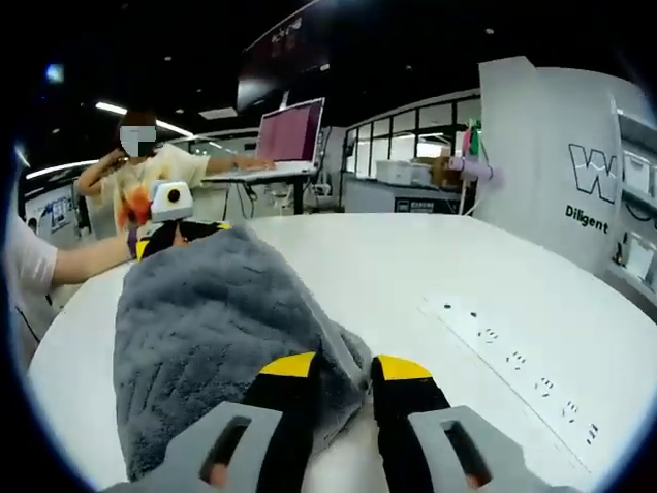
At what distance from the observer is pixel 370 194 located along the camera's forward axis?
7.868 feet

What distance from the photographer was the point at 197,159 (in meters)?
0.751

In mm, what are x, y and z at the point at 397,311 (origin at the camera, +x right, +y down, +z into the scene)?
(72, 68, 214)

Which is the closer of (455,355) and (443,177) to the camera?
(455,355)

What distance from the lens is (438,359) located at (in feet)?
0.481

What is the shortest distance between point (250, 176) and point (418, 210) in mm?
2034

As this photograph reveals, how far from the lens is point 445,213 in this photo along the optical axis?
225.2 centimetres

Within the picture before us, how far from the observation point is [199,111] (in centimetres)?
366.3

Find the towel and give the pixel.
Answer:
(220, 339)

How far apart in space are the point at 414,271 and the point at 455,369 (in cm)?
18.2

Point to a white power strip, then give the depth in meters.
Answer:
(514,360), 0.124 meters

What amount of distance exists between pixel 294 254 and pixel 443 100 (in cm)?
423.0

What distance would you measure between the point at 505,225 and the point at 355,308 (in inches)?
96.56

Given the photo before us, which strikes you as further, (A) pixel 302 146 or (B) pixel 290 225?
(A) pixel 302 146

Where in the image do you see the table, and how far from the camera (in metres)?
[411, 256], 0.354 metres

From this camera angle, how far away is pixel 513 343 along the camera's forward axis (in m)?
0.144

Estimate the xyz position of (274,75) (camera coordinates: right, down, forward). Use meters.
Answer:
(-0.199, -0.599, 0.577)

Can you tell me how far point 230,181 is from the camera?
52.4 centimetres

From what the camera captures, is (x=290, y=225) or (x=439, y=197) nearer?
(x=290, y=225)

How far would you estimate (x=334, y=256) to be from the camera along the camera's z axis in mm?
349
